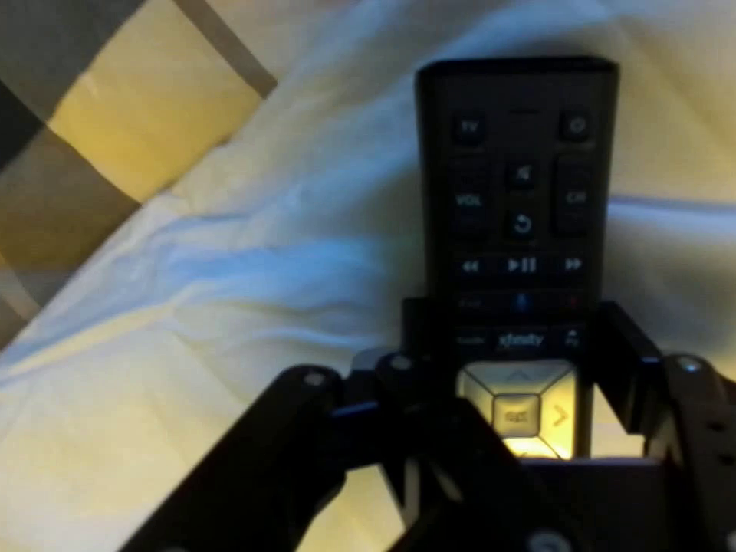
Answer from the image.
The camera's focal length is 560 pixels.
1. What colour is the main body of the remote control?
The main body of the remote control is black.
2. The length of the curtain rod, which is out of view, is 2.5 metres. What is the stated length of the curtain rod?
2.5 metres.
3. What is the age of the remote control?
The age of the remote control cannot be determined from the photo.
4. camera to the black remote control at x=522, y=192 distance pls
5.1 in
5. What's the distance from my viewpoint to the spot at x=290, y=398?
4.4 in
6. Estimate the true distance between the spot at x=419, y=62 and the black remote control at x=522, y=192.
2.6 in
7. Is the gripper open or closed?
Partly open, around the remote control.
